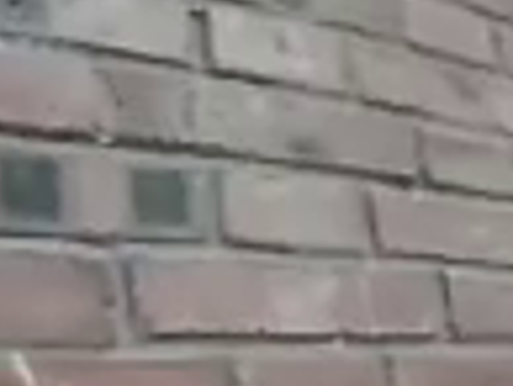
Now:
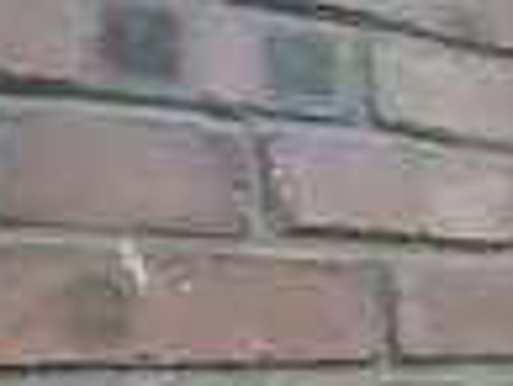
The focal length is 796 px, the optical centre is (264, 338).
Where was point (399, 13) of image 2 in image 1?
[248, 144]
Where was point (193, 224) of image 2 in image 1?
[70, 336]
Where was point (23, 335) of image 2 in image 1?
out of view
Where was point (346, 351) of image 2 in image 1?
out of view
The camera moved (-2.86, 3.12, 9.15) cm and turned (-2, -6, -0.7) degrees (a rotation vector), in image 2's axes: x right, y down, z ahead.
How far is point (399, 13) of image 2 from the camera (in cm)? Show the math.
Match in image 1: (248, 144)
Lens distortion: too large to triangulate
Estimated depth ≈ 40.0 cm
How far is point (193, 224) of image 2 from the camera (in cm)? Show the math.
Match in image 1: (70, 336)
Lens distortion: small
Without the rotation = (70, 336) rotated by (2, 6, 0.7) degrees = (157, 307)
Parallax in y = 307 - 224 = 83 px
Pixels from centre = 307 - 338 = -31 px
Depth = (focal length * move down - pixels from centre * move ahead) / parallax = (796 * 3.12 - (-31) * 9.15) / 83 = (2483.52 - (-283.65)) / 83 = 2767.17 / 83 = 33.3 cm
